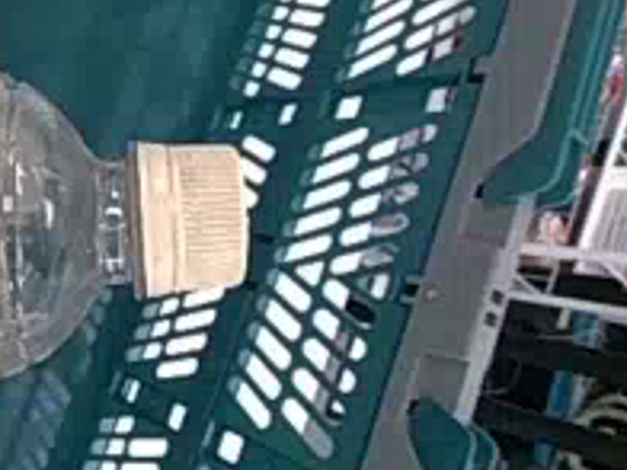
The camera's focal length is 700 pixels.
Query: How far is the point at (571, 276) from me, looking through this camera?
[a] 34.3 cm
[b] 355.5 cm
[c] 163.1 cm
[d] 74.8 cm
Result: c
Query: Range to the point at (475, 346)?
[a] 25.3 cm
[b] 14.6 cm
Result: a
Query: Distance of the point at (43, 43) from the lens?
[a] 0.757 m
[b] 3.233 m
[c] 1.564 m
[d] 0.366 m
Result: d
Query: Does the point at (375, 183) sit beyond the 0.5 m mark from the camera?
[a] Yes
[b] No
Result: b
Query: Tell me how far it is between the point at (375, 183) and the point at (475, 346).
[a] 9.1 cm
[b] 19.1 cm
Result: a
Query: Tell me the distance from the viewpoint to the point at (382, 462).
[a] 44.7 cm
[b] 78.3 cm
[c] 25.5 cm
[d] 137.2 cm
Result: c
